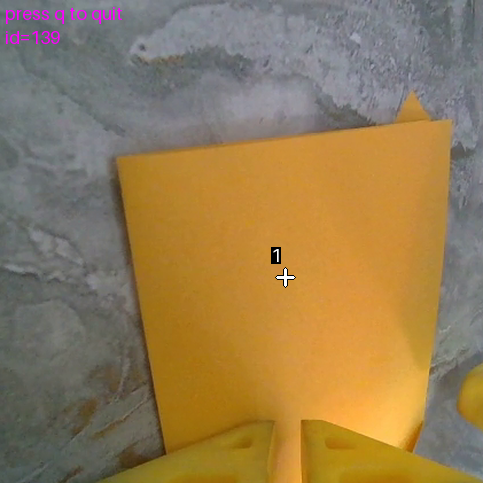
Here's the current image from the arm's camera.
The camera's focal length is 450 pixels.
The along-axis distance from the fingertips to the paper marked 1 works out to 11 millimeters.
